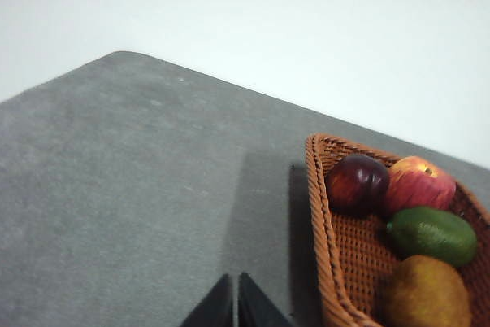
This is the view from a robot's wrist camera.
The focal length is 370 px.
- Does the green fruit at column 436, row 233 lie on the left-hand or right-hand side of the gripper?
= right
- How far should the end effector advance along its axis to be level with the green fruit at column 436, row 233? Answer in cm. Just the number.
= 19.1
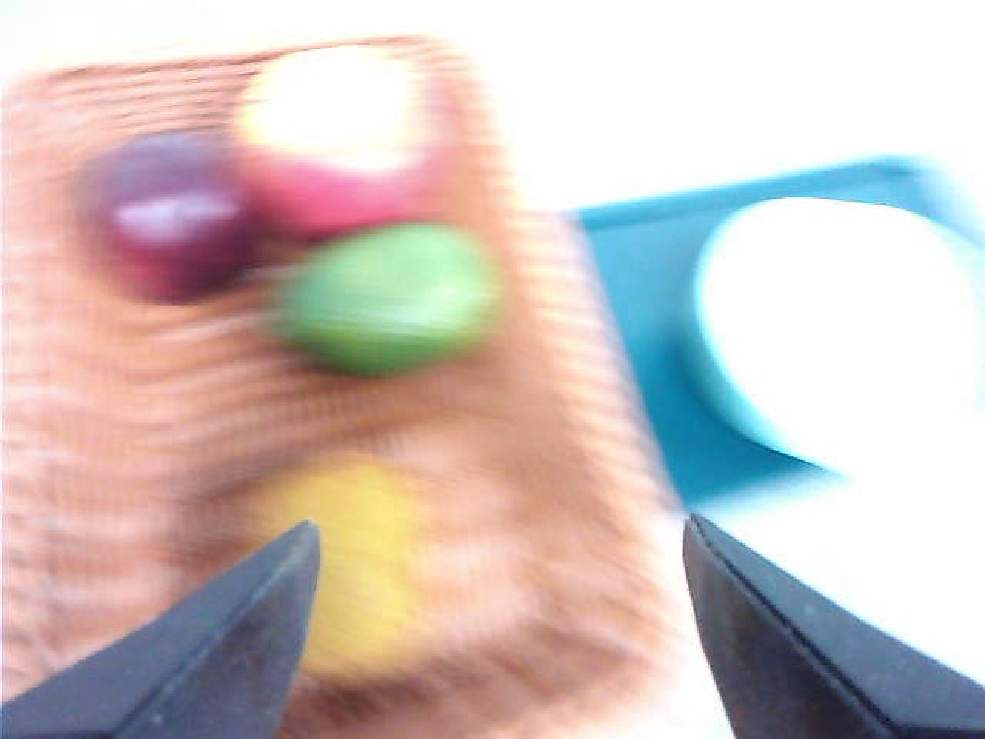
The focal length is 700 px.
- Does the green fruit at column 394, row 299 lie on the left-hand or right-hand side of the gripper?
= left
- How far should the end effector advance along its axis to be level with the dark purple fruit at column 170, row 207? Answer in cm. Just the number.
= 14.4
